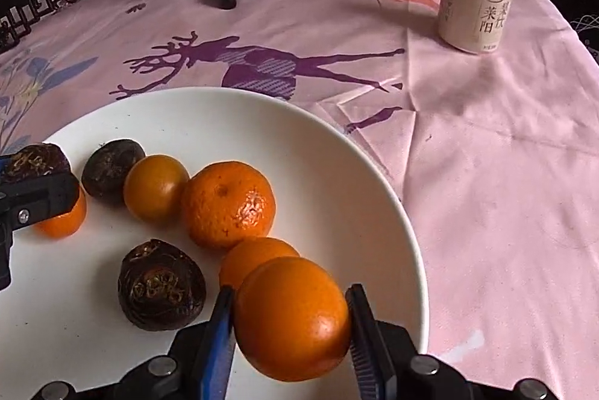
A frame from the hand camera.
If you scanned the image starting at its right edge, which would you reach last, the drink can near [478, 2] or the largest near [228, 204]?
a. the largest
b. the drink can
a
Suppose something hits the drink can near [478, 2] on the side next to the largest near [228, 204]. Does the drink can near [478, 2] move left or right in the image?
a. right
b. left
a
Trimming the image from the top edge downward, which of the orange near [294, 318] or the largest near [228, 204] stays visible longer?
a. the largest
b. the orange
b
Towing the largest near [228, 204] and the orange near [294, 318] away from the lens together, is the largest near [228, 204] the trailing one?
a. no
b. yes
a
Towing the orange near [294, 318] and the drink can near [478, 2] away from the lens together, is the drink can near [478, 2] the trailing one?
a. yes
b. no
b
